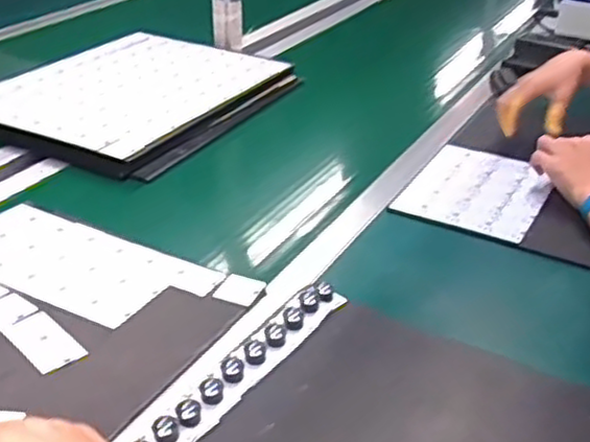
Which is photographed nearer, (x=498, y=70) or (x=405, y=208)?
(x=405, y=208)

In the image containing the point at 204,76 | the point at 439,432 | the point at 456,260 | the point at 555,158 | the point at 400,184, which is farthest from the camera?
the point at 204,76

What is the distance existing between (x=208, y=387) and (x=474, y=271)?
362 millimetres

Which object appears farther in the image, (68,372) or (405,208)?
(405,208)

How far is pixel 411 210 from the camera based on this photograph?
38.64 inches

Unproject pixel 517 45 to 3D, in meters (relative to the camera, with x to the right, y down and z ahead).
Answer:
(0.500, -0.390, 1.712)

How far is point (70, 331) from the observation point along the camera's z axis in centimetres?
74.0

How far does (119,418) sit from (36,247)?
303 millimetres

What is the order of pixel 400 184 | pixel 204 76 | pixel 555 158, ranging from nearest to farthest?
pixel 555 158 → pixel 400 184 → pixel 204 76

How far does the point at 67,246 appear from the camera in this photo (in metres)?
0.87

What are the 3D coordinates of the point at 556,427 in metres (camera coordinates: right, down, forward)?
(0.228, 0.180, 0.627)

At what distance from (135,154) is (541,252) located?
552mm

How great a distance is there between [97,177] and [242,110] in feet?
1.11

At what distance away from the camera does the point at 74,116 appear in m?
1.15

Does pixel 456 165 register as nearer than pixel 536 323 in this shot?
No

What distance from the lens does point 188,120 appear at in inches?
45.08

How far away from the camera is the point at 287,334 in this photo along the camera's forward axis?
2.409 ft

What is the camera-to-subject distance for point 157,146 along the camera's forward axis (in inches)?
42.43

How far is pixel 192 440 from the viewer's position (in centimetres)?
61.5

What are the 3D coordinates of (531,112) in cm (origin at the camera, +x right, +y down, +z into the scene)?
(33.8, -15.4, 108.0)

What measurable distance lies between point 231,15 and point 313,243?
0.63 m

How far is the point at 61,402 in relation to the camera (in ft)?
2.15

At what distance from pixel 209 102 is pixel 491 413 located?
28.99 inches
